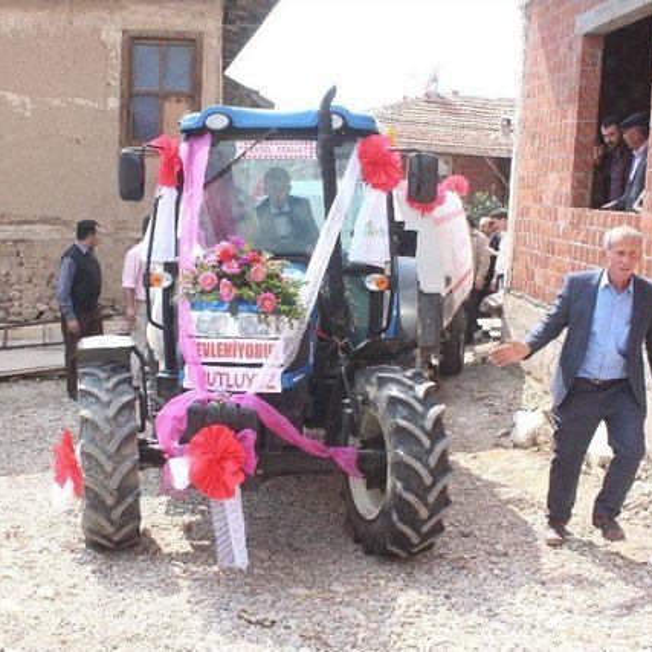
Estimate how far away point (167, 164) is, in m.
5.895
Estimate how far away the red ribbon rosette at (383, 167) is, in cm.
570.7
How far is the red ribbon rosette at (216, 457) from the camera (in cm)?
496.5
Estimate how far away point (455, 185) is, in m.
10.000
